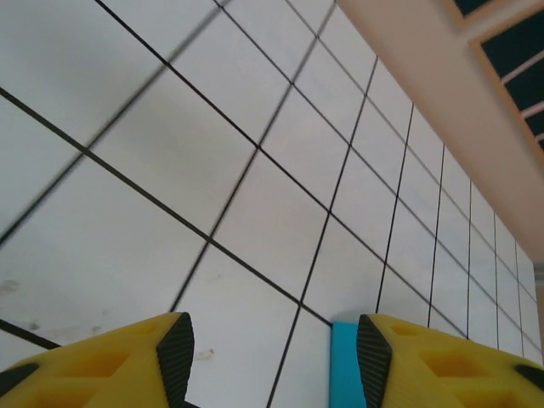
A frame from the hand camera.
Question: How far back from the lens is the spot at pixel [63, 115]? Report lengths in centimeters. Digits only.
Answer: 20.4

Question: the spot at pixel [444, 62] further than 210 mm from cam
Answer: Yes.

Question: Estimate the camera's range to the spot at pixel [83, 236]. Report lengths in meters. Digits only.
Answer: 0.195

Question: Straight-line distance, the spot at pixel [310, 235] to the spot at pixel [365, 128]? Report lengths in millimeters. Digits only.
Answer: 188

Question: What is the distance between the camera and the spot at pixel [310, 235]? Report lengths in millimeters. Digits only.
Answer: 314

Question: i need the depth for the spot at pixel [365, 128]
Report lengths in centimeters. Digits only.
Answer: 42.7

